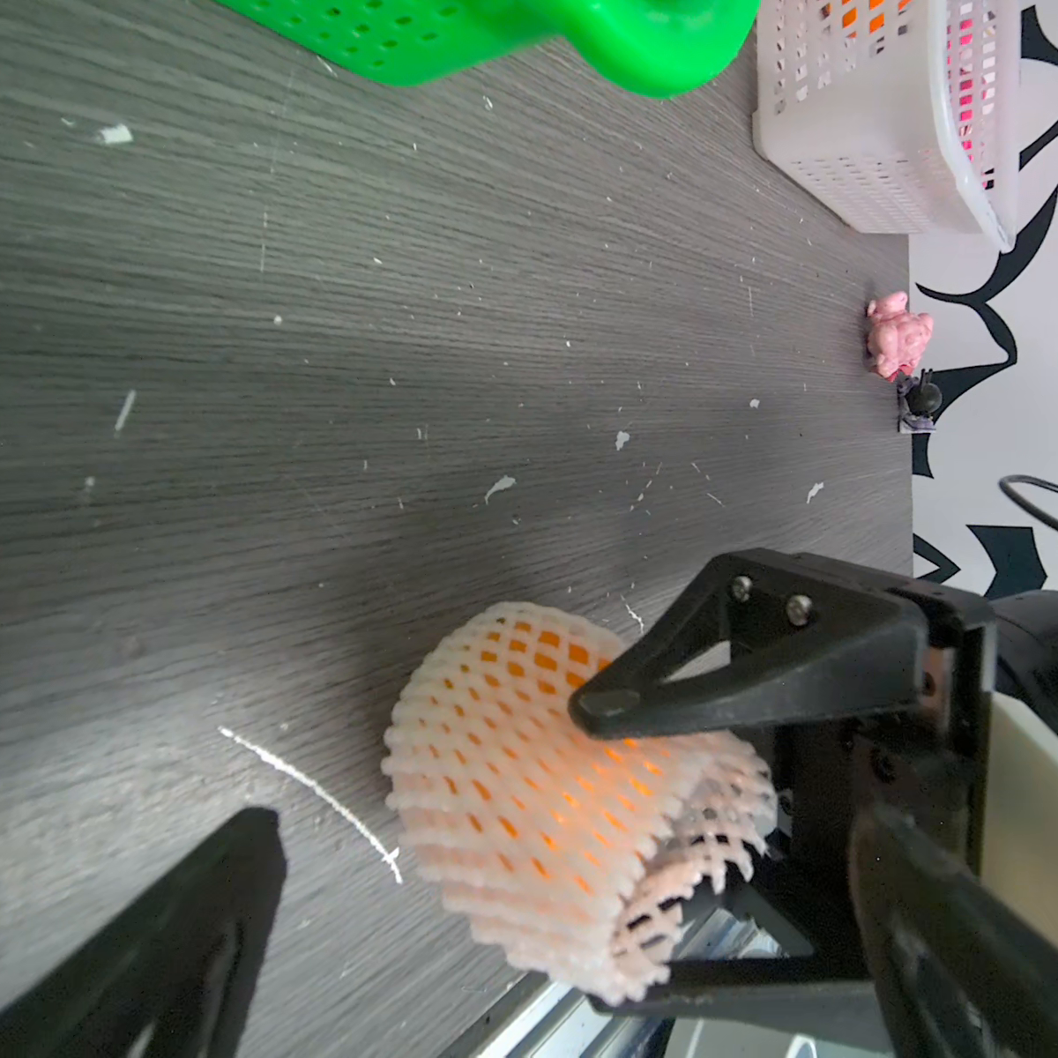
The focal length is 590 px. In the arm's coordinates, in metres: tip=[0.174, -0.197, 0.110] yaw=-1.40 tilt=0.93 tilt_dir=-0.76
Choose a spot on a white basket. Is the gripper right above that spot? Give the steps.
White basket: pixel (884, 78)
Going straight down, the gripper lands at: (290, 717)
Gap right in the picture: about 0.244 m
Gap up in the picture: about 0.248 m
Picture right, in the arm's axes = (cos(yaw), sin(yaw)) = (cos(-1.40), sin(-1.40)) = (0.170, -0.985)
Picture up, in the arm's axes = (-sin(yaw), cos(yaw)) = (0.985, 0.170)
Move = gap right * picture right + gap up * picture up = 0.244 * (0.170, -0.985) + 0.248 * (0.985, 0.170) = (0.286, -0.198) m
Goal = tip + move = (0.174, -0.197) + (0.286, -0.198) = (0.460, -0.395) m
Distance to move = sqrt(0.286^2 + (-0.198)^2) = 0.348 m
Lined up (within 0.02 m)? 0.348 >= 0.02, so no
